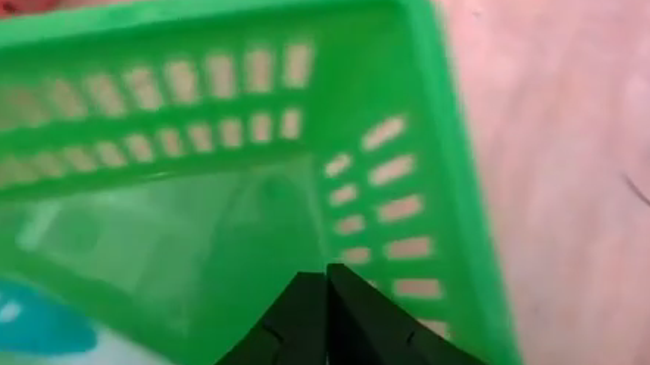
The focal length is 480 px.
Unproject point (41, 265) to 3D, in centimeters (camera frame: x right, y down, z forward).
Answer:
(-7.8, 2.3, 12.4)

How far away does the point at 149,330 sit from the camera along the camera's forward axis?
124 mm

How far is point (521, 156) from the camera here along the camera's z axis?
0.14 m

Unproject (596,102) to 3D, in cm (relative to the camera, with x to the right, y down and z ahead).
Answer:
(7.6, -2.2, 14.2)

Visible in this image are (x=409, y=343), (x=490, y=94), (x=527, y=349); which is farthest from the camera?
(x=490, y=94)

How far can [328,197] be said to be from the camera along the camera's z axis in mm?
135

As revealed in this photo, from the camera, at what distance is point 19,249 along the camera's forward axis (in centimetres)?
12.3

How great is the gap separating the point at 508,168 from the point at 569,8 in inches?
2.20

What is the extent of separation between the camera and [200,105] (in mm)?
111

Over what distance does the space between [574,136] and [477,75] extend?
0.03m

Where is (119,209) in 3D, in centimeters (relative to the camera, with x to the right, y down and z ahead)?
(-5.8, 0.8, 13.0)

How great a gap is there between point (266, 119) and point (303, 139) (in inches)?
0.55

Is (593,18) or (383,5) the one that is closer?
(383,5)

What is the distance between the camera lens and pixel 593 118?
0.14 m

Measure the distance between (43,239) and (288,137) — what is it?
7.4 centimetres

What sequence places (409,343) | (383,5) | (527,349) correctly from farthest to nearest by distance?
(527,349)
(383,5)
(409,343)

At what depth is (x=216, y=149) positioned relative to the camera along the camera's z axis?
13.1 cm

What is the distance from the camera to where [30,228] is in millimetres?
125

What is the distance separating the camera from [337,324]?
0.09 metres

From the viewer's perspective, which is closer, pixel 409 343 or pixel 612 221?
pixel 409 343

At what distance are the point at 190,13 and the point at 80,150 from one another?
2.24 inches

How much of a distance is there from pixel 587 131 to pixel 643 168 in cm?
1.7
